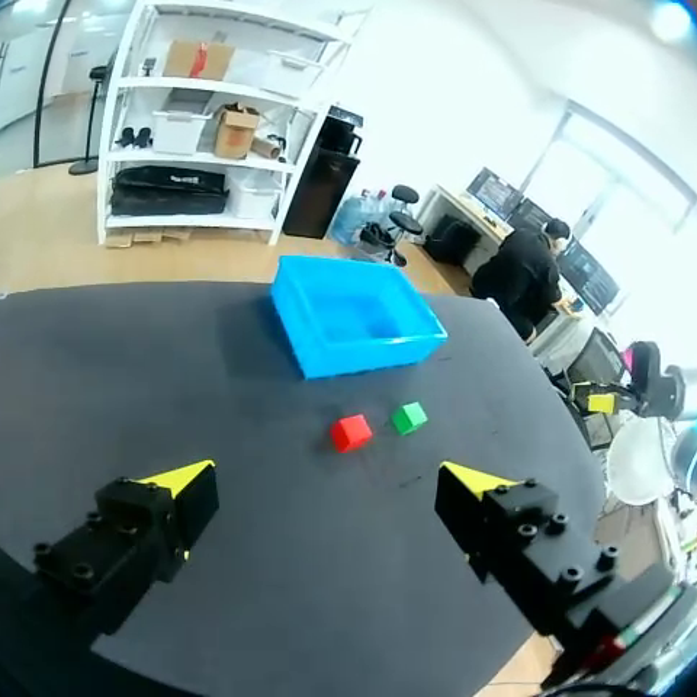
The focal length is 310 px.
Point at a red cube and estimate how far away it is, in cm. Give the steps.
Location: (352, 430)
Edge pixels: (332, 439), (369, 427)
Apparent size = sqrt((369 - 332)^2 + (439 - 427)^2) = 39 px
Actual size: about 4.3 cm
Depth = focal length * actual size / apparent size = 310 * 4.3 / 39 = 34.2 cm
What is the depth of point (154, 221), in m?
1.402
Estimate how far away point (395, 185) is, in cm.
220.9
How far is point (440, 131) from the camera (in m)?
1.892
